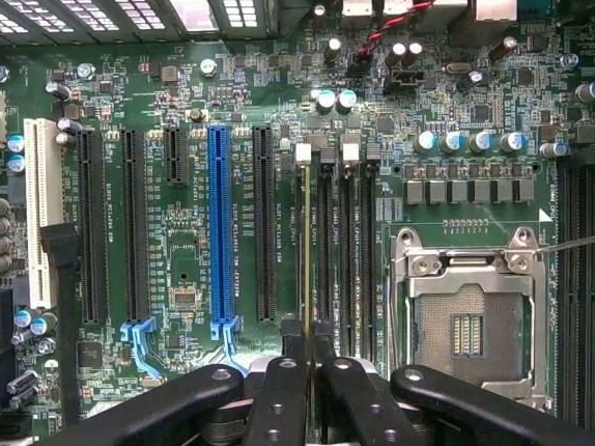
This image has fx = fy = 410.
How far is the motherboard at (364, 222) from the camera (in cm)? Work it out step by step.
Actual size ≈ 26.4 cm
Endpoints: (11, 241), (557, 213)
Size in the image = √((557 − 11)² + (241 − 213)²) = 547 px
Depth = focal length × actual size / size in the image = 410 × 26.4 / 547 = 19.8 cm
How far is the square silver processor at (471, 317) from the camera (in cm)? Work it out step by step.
Actual size ≈ 7.6 cm
Endpoints: (389, 317), (546, 317)
Size in the image = 546 − 389 = 157 px
Depth = focal length × actual size / size in the image = 410 × 7.6 / 157 = 19.8 cm
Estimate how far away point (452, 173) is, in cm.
19.3
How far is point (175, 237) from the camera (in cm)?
19.6
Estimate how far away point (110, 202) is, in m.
0.196
